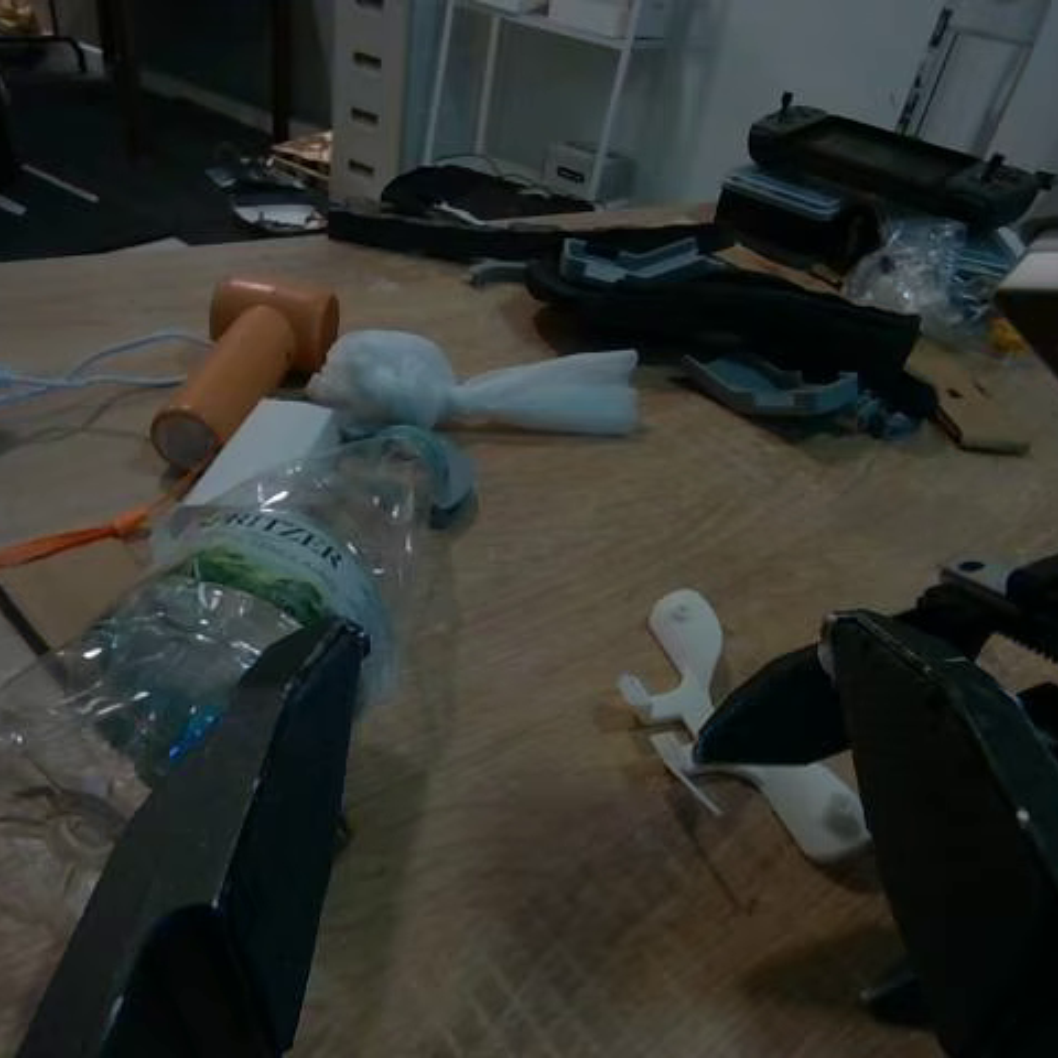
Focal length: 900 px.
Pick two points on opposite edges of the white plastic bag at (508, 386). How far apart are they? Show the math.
Real span ≈ 14.6 cm
Endpoints: (319, 371), (636, 397)
Span in pixels = √((636 − 319)² + (397 − 371)²) = 318 px
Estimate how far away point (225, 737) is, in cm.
8.1
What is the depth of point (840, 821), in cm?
25.6
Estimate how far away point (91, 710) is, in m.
0.178
